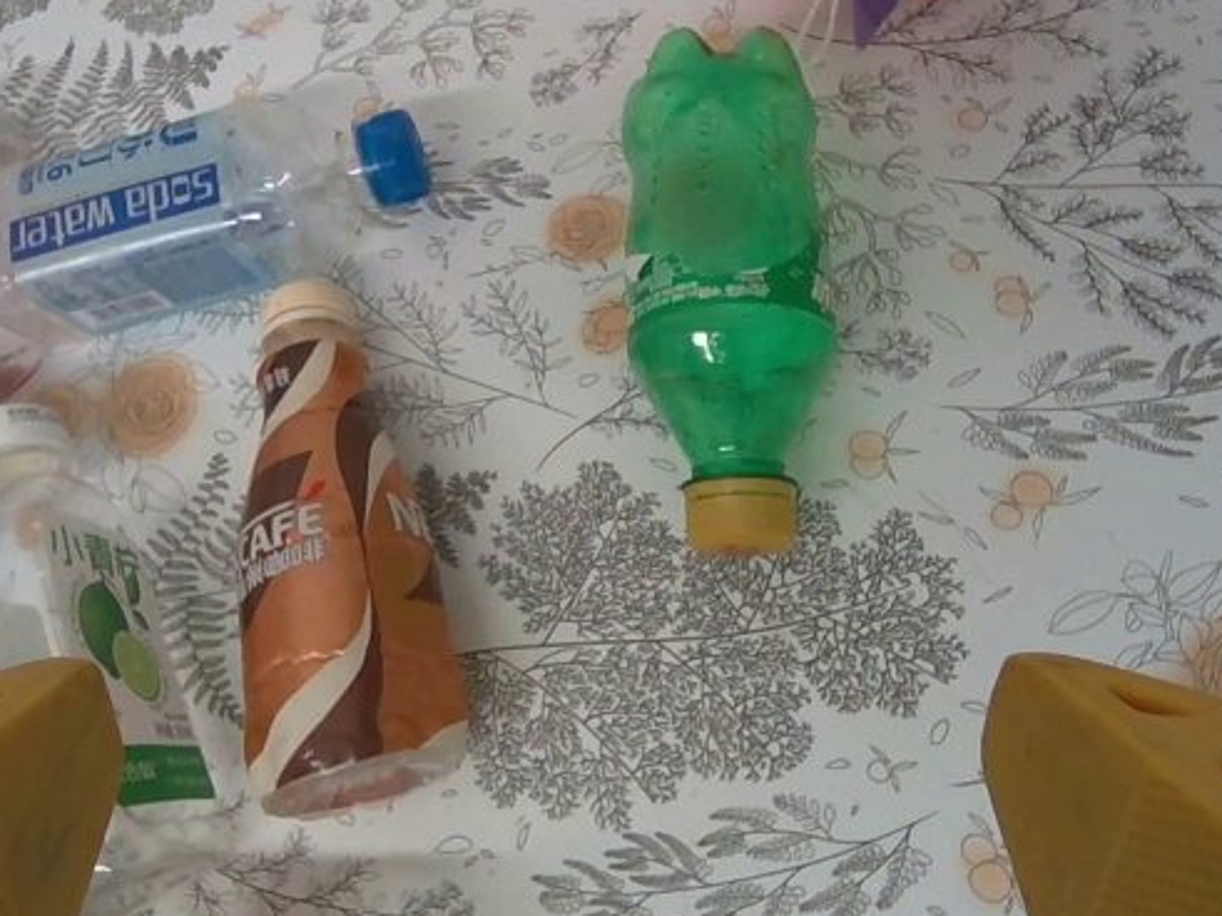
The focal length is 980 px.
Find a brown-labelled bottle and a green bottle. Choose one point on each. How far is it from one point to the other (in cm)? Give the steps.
Brown-labelled bottle: pixel (357, 705), depth ≈ 24.6 cm
Green bottle: pixel (732, 339), depth ≈ 26.7 cm
Difference across the image ≈ 13.5 cm
Depth difference = 26.7 - 24.6 = 2.1 cm
Total distance = sqrt(difference across the image^2 + depth difference^2) = sqrt(13.5^2 + 2.1^2) = 13.7 cm
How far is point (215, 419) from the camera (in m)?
0.36
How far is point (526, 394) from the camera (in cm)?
33.4
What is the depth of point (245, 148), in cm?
32.8
